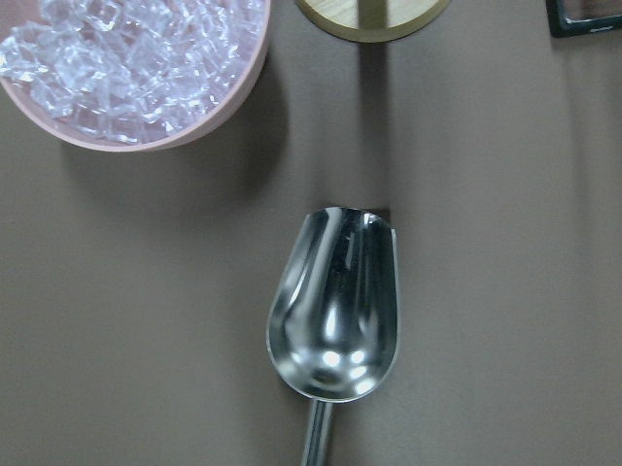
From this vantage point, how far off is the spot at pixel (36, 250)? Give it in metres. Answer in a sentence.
Looking through the camera, the spot at pixel (36, 250) is about 0.400m away.
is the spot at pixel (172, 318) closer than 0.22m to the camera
no
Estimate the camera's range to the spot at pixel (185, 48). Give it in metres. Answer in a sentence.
From the viewpoint of this photo, the spot at pixel (185, 48) is 0.332m away.
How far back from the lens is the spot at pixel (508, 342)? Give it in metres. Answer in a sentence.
The camera sees the spot at pixel (508, 342) at a depth of 0.360m.
